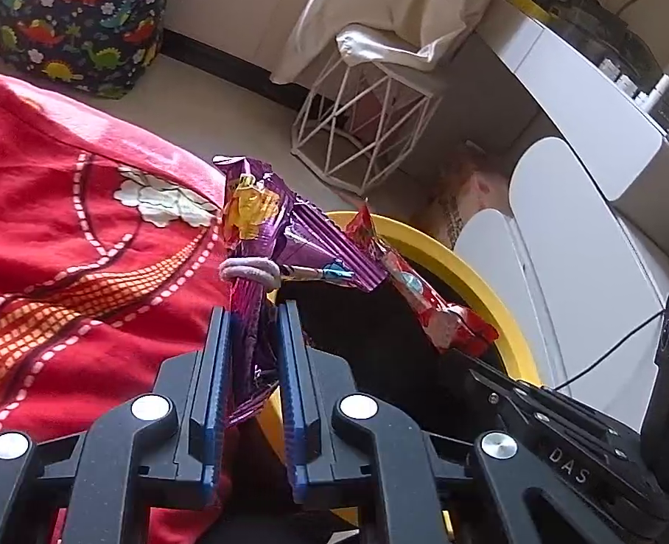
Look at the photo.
What's the 3D distance the purple wrapper at (279, 239) to the spot at (41, 391)?
Approx. 6.2 inches.

What's the 3D distance the spot at (528, 218) to the spot at (581, 246)?
Approx. 6.4 inches.

From where this photo was taken, how far away is the purple wrapper at (279, 239)?
Approx. 5.1 inches.

How far back from the spot at (581, 246) is the spot at (22, 65) along the optical axis?
Approx. 11.5 inches.

the spot at (41, 391) further from lens than the spot at (528, 218)
Answer yes or no.
No.

what is distance of the spot at (60, 27) to the camera
Approx. 33.7 inches.

